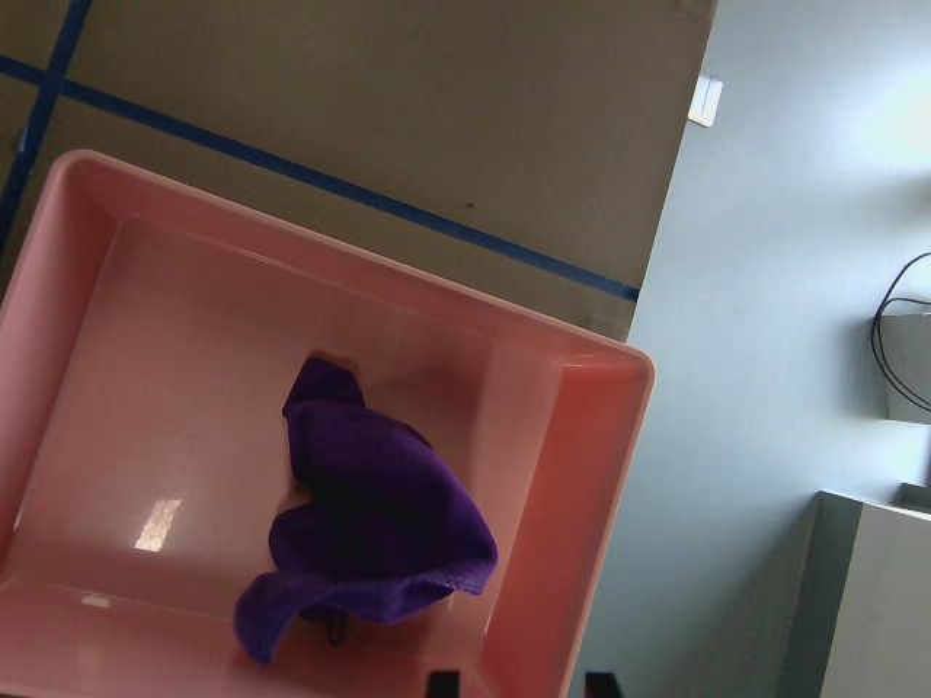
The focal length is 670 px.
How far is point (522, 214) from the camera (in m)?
0.47
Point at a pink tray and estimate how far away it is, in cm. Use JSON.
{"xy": [598, 436], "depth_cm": 41.8}
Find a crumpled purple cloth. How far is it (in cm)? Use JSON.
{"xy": [377, 532], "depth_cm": 42.9}
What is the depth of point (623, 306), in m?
0.50
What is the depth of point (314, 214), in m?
0.43
